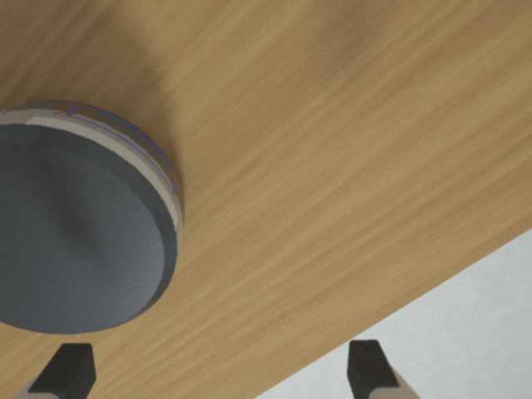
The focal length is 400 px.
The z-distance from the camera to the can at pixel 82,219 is 128 millimetres.
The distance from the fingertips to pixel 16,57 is 122 millimetres.
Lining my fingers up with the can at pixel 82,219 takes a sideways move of 44 millimetres to the left.
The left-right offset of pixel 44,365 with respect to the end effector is 99 millimetres to the left.
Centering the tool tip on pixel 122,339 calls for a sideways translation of 57 millimetres to the left.
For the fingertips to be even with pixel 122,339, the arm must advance 69 millimetres.
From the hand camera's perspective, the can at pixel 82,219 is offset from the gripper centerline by 42 millimetres up.
